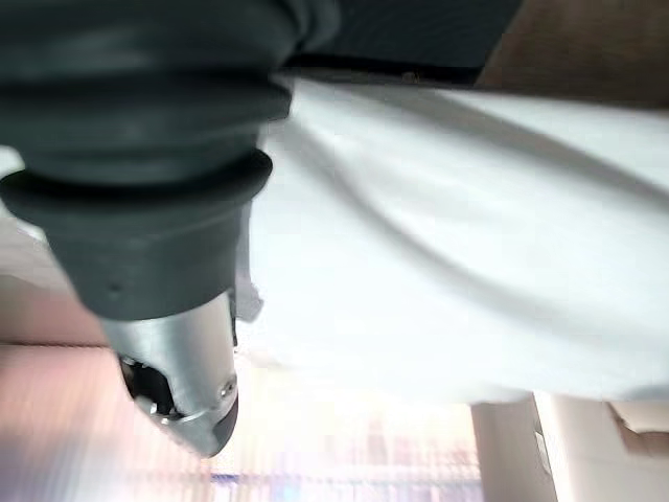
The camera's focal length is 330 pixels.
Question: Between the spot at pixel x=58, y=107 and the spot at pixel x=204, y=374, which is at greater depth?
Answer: Farther: the spot at pixel x=204, y=374

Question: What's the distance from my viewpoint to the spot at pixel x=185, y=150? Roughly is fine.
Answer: The spot at pixel x=185, y=150 sits about 11 centimeters away.

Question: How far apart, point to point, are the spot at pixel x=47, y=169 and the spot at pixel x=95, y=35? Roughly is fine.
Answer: 5 centimeters

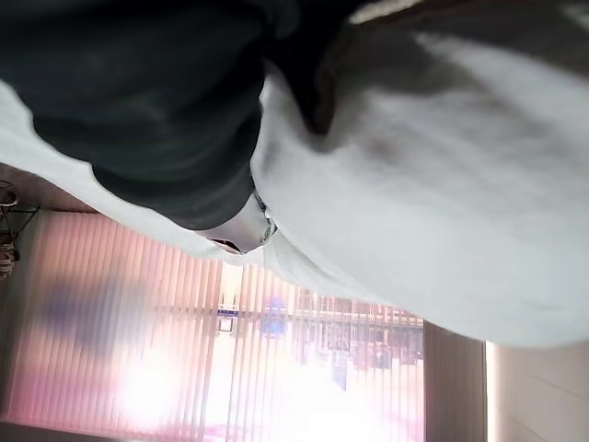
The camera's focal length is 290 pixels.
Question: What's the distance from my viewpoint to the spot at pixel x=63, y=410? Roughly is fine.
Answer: The spot at pixel x=63, y=410 sits about 180 centimeters away.

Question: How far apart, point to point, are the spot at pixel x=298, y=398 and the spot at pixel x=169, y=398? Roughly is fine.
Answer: 78 centimeters

